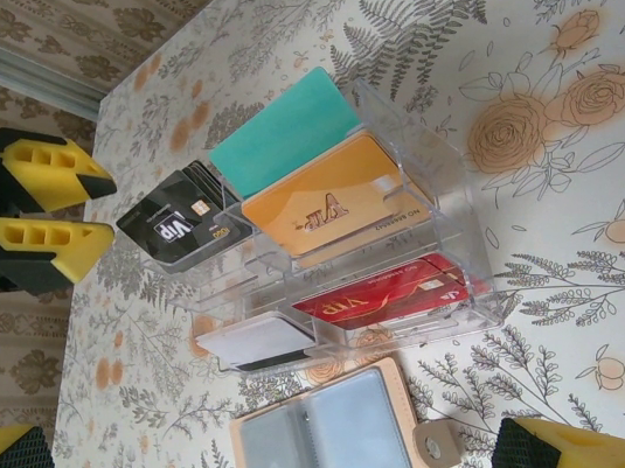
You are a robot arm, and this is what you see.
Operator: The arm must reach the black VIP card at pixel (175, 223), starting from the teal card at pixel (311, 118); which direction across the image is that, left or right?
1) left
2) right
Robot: 1
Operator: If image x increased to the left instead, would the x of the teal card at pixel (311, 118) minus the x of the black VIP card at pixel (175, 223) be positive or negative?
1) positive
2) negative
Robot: 2
